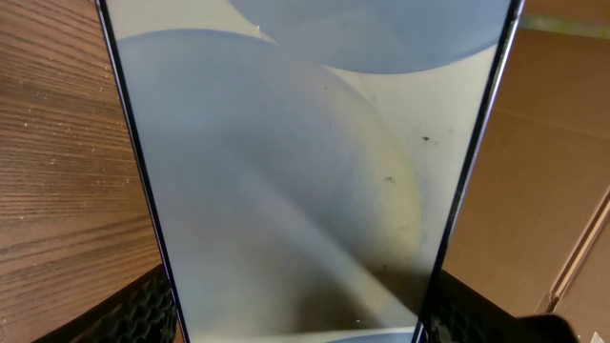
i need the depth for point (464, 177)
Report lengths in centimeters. About 6.7 cm.
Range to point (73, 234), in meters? About 0.237 m.
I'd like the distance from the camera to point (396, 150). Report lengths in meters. About 0.065 m.
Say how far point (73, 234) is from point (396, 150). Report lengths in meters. About 0.267 m.
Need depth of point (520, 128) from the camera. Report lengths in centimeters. About 77.4 cm.
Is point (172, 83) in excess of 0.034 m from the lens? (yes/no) Yes.
